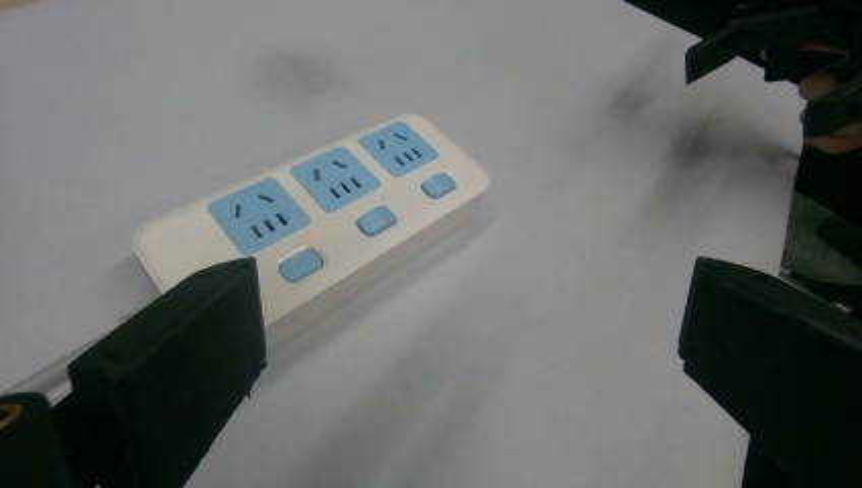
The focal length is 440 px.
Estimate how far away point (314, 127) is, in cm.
28.1
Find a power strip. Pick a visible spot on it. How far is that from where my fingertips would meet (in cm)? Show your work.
Where the fingertips would meet: pixel (468, 273), depth ≈ 11.4 cm
Power strip: pixel (330, 218), depth ≈ 20.7 cm
Ahead = object depth − fingertip depth = 20.7 − 11.4 = 9.3 cm
Right of the fingertips ≈ -5.7 cm
Down from the fingertips ≈ -2.0 cm
Total distance = √(ahead² + right² + down²) = √(9.3² + (-5.7)² + (-2.0)²) = 11.1 cm
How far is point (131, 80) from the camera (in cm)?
27.1
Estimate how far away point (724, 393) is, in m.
0.078
